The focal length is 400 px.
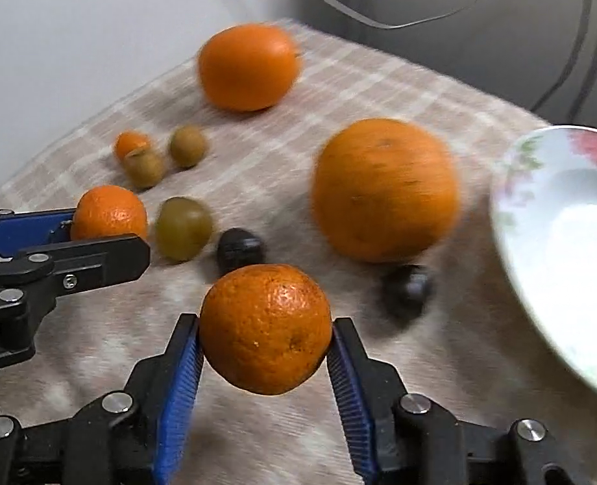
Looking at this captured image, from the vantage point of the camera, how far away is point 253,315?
0.332ft

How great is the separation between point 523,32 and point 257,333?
1.385ft

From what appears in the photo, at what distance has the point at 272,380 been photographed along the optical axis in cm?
10.3

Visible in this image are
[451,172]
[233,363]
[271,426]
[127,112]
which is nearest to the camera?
[233,363]

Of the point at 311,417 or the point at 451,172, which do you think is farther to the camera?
the point at 451,172

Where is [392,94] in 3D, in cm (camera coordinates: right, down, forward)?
(7.4, -11.2, 28.6)

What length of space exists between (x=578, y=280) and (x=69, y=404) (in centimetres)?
25.8

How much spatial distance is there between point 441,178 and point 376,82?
0.164 meters

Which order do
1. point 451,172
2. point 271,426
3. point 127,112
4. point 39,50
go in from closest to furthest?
point 271,426 < point 451,172 < point 39,50 < point 127,112

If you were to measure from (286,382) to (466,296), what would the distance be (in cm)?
11.4

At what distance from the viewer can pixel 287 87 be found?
0.271 metres

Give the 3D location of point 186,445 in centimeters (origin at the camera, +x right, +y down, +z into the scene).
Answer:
(-4.4, 8.3, 14.3)

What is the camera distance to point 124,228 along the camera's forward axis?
0.476ft

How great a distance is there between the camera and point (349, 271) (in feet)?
0.641

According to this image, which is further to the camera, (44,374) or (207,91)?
(207,91)

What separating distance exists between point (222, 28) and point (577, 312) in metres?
0.390

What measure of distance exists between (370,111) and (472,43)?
0.233 metres

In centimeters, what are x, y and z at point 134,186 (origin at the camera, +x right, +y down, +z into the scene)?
(-10.8, -3.7, 24.4)

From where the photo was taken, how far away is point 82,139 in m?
0.284

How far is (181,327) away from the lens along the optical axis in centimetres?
10.8

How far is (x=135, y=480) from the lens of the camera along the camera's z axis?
0.204ft

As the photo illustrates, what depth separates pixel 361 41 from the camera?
50.5cm

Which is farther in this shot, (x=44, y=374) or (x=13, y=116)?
(x=13, y=116)
